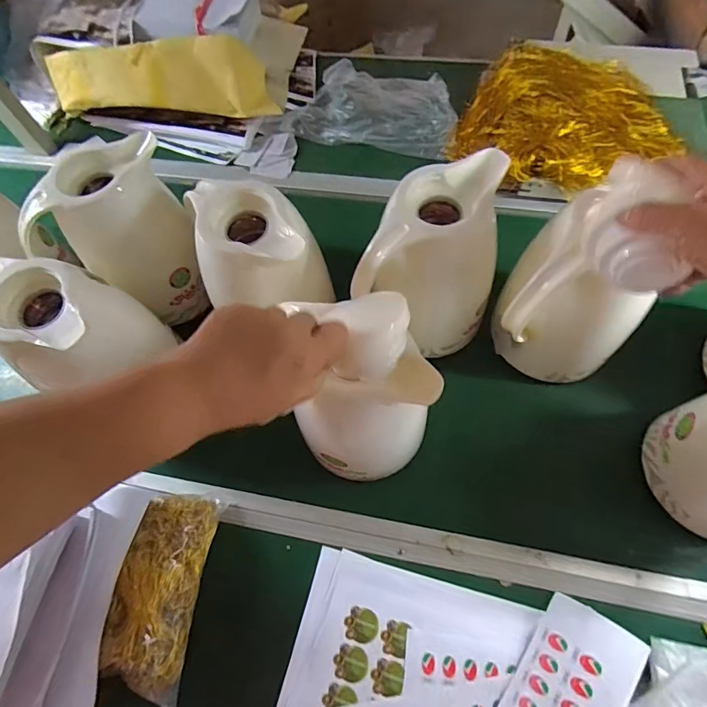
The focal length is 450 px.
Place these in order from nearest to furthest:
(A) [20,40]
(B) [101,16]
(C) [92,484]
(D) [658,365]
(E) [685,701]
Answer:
(C) [92,484] < (E) [685,701] < (D) [658,365] < (B) [101,16] < (A) [20,40]

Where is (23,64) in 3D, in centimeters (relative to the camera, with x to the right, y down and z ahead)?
(-66.5, -58.2, 90.7)

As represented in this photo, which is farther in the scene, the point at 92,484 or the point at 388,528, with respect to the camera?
the point at 388,528

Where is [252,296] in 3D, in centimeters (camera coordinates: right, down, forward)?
(-11.3, -6.3, 50.3)

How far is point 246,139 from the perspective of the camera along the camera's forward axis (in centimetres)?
83.0

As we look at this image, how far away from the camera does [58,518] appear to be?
0.265 m

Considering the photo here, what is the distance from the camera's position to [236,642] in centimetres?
51.3

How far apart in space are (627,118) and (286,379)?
74.2 cm

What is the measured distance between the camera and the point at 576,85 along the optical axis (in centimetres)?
75.0

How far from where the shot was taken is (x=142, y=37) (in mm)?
745

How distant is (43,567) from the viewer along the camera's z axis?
1.445 ft

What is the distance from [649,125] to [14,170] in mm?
1346

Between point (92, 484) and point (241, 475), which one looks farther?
point (241, 475)

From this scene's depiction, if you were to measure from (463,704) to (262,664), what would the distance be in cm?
22.1

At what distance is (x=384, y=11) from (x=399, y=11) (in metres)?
0.077

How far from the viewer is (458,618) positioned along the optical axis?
0.503 m

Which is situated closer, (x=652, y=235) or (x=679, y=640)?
(x=652, y=235)

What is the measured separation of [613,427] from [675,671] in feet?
0.845

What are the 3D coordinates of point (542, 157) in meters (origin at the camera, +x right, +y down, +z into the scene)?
(0.282, -0.291, 0.670)

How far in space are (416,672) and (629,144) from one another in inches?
30.86

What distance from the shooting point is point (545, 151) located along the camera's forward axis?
0.673 m

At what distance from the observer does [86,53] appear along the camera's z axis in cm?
71.3

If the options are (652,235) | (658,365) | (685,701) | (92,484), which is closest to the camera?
(92,484)
